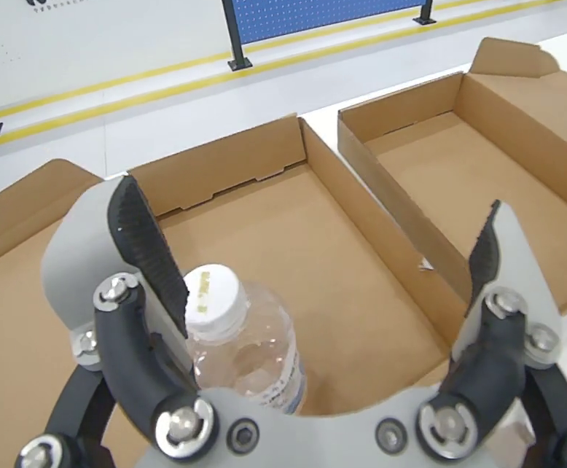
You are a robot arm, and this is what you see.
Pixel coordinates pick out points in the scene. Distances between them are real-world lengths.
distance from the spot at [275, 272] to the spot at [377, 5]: 265.0 centimeters
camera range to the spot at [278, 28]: 216.5 centimeters
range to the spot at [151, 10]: 186.3 centimeters
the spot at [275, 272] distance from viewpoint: 37.0 centimeters
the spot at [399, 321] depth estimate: 32.7 centimeters
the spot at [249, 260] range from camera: 38.2 centimeters
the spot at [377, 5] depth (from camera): 228.6 centimeters
